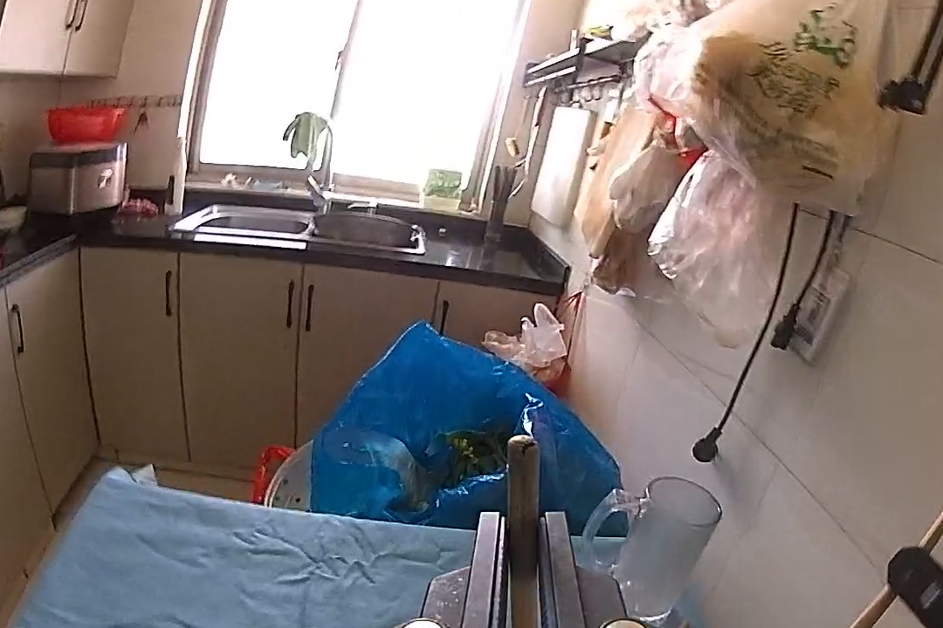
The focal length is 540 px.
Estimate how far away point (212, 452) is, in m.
1.48
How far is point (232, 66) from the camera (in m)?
1.50
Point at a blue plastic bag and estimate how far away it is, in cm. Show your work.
Location: (433, 386)
Edges: (334, 415), (597, 441)
Size in pixels = √((597 − 334)² + (441 − 415)²) = 264 px
Physical size ≈ 40.6 cm
Distance from the camera = focal length × physical size / size in pixels = 540 × 40.6 / 264 = 83.0 cm
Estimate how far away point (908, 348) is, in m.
0.44
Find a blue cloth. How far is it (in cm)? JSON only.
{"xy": [161, 591], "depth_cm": 39.4}
